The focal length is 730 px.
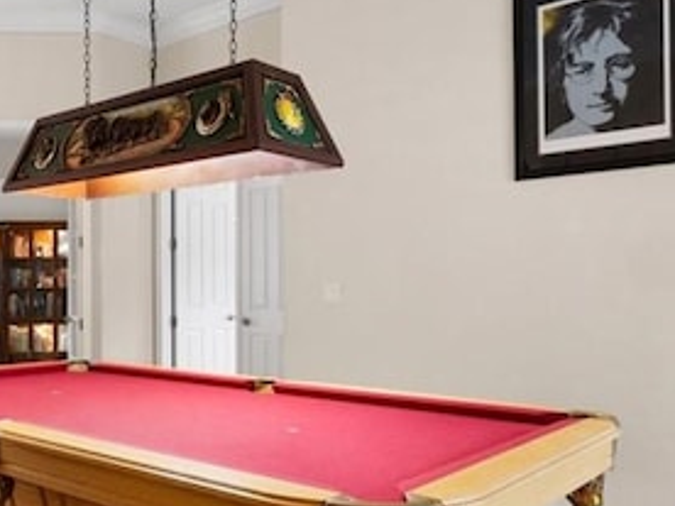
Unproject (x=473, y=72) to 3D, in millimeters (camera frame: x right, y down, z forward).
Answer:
(630, -895, 3958)

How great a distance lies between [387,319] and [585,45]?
1.59 meters

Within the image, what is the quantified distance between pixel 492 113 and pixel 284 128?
6.07ft

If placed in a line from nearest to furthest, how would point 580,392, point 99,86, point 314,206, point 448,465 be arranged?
point 448,465
point 580,392
point 314,206
point 99,86

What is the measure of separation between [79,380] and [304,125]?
1439mm

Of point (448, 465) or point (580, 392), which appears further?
point (580, 392)

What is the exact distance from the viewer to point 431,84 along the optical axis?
407 cm

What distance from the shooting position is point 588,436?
1.98m

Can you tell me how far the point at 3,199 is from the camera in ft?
24.3

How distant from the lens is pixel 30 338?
7352 millimetres

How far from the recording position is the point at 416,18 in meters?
4.12

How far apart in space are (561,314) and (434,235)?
2.37ft

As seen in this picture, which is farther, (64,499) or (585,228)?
(585,228)

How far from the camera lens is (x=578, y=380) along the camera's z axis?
3659mm

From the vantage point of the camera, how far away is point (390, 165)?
417 centimetres

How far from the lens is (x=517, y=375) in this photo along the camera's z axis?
12.5 feet

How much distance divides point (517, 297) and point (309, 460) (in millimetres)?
2321

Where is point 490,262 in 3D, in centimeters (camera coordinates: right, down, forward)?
(71, 6, 388)

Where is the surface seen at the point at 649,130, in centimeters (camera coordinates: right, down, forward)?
(127, -51, 354)

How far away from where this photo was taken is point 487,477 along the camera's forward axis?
150 cm

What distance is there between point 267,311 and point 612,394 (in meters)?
2.33

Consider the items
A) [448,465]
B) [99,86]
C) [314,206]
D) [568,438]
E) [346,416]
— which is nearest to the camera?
[448,465]

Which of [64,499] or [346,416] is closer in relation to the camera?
[64,499]
